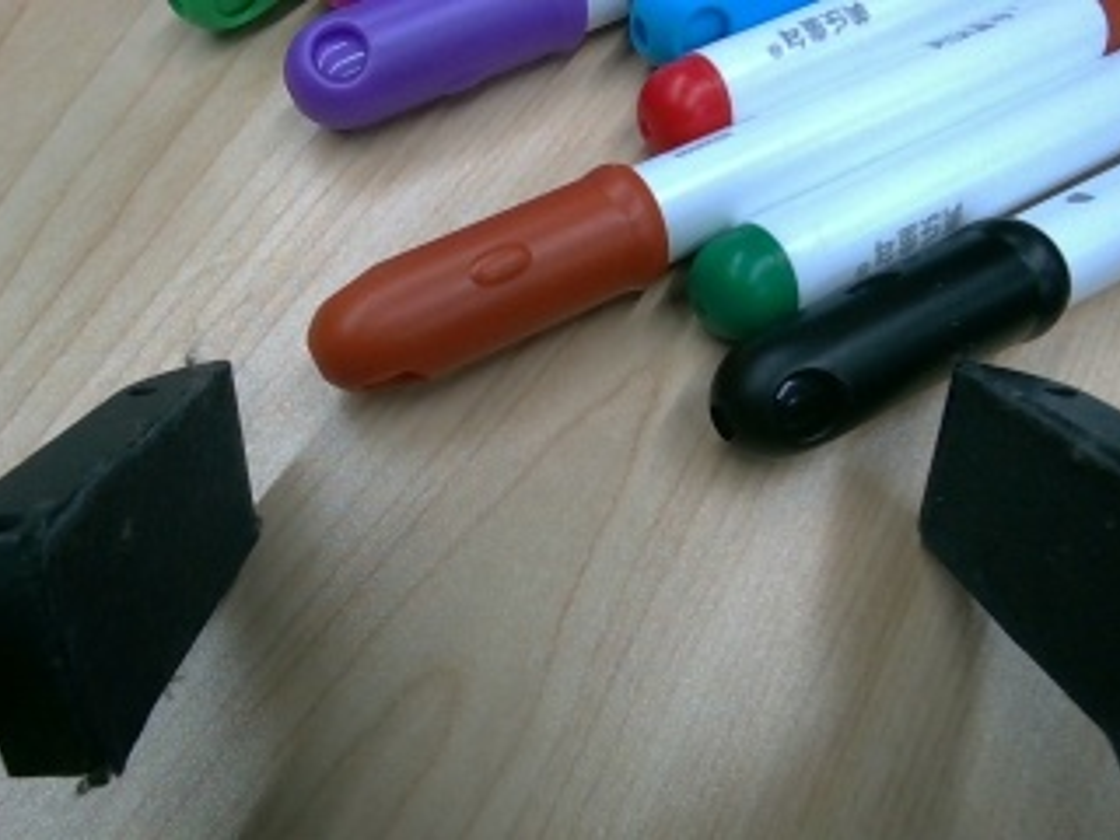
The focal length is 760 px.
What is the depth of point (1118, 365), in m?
0.107
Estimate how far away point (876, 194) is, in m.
0.100
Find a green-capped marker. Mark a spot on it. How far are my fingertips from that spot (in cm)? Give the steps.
Where the fingertips would meet: at (600, 463), depth ~ 11.2 cm
Green-capped marker: at (740, 281), depth ~ 9.6 cm
Ahead = object depth - fingertip depth = 9.6 - 11.2 = -1.6 cm
Right of the fingertips ~ 1.6 cm
Down from the fingertips ~ -2.4 cm
Total distance = sqrt(ahead**2 + right**2 + down**2) = sqrt((-1.6)**2 + 1.6**2 + (-2.4)**2) = 3.3 cm
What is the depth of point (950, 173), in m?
0.102
